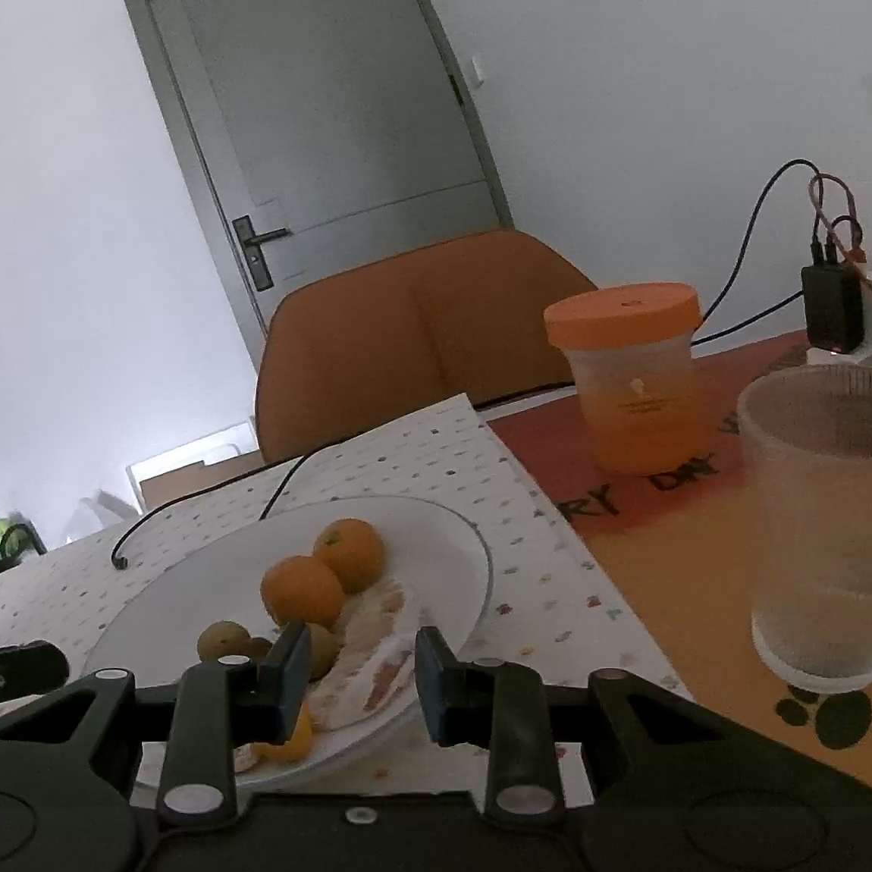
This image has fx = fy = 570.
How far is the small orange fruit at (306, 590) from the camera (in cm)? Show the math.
Actual size ≈ 4.0 cm
Opposite edges: (260, 590), (343, 591)
Apparent size = √((343 − 260)² + (591 − 590)²) = 83 px
Distance = focal length × actual size / apparent size = 570 × 4.0 / 83 = 27.5 cm
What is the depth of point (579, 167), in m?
1.004
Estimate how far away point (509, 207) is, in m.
1.478
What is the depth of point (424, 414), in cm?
52.5
